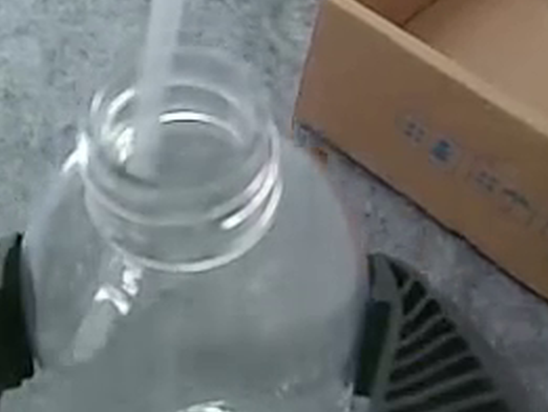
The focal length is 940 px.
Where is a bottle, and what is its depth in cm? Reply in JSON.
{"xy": [194, 295], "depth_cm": 10.4}
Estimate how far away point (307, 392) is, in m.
0.115
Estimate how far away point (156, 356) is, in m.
0.109
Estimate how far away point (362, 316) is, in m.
0.114
